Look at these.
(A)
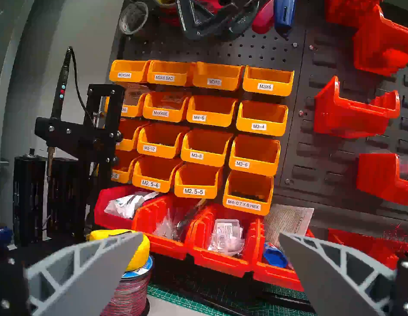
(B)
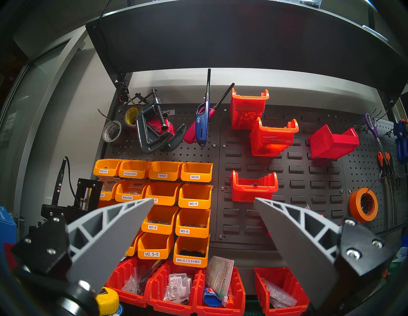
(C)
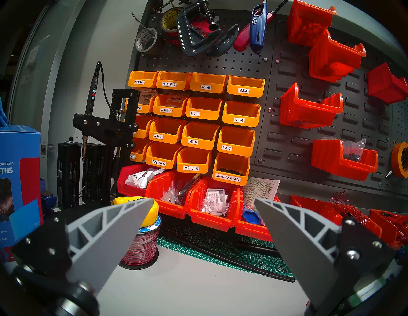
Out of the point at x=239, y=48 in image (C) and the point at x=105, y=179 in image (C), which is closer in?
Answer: The point at x=239, y=48 in image (C) is closest.
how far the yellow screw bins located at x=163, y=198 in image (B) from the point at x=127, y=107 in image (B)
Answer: Around 45.5 centimeters, point to point.
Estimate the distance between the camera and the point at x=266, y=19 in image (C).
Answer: It's roughly 31.1 centimeters from the lens.
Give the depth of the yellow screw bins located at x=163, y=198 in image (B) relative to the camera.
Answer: It's roughly 43.9 centimeters from the lens.
